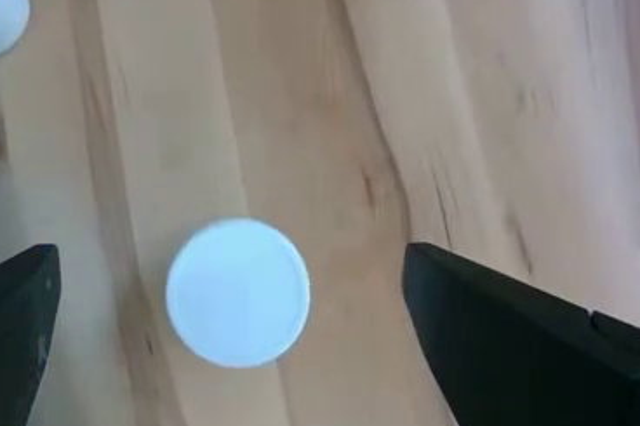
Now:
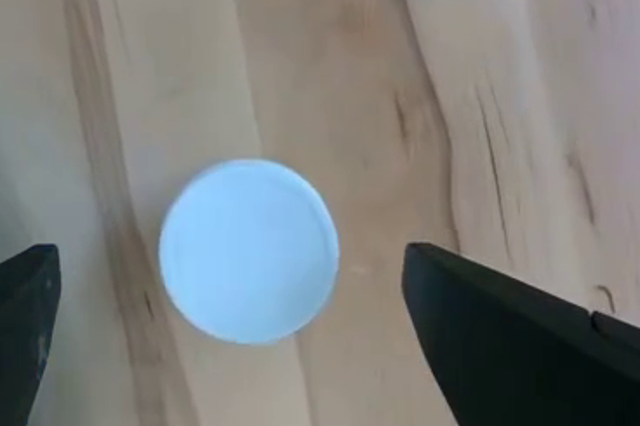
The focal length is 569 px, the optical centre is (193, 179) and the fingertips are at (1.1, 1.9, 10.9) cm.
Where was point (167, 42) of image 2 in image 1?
[169, 118]
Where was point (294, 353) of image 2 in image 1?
[278, 388]
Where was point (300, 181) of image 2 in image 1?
[281, 238]
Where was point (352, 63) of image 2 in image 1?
[324, 138]
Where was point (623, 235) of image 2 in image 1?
[556, 284]
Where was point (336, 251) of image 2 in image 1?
[309, 298]
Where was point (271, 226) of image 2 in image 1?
[257, 272]
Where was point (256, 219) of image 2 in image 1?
[245, 267]
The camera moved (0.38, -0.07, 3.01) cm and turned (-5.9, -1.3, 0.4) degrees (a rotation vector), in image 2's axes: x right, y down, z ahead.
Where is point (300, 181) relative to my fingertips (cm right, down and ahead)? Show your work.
In image 1: (281, 238)
Lens distortion: small
With the camera's turn undone = (281, 238) rotated by (5.9, 1.3, -0.4) degrees = (294, 179)
Shift in x = 294 - 300 = -6 px, too small to triangulate
Estimated depth ≈ 11.1 cm
Right of the camera = (x - centre x) × depth / focal length = (300 - 193) × 11.1 / 569 = 2.1 cm
Down from the camera = (y - centre y) × depth / focal length = (181 - 179) × 11.1 / 569 = 0.0 cm
Offset = (right, down, depth) - fingertips = (2.1, 0.0, 11.1) - (1.1, 1.9, 10.9) = (1.0, -1.9, 0.2) cm
Between the fingers? maybe
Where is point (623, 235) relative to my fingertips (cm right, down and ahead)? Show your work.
In image 1: (556, 284)
Lens distortion: small
With the camera's turn undone = (556, 284) rotated by (5.9, 1.3, -0.4) degrees = (570, 223)
Shift in x = 570 - 623 = -53 px
Pixels from centre = 570 - 193 = 377 px
Depth = (focal length × move right - pixels from centre × move ahead) / shift = (569 × 0.38 - 377 × 3.01) / (-53) = (216.22 - 1134.77) / (-53) = -918.55 / (-53) = 17.3 cm
Right of the camera ≈ 13.3 cm
Down from the camera ≈ 1.7 cm
Offset = (right, down, depth) - fingertips = (13.3, 1.7, 17.3) - (1.1, 1.9, 10.9) = (12.2, -0.2, 6.4) cm
Between the fingers? no
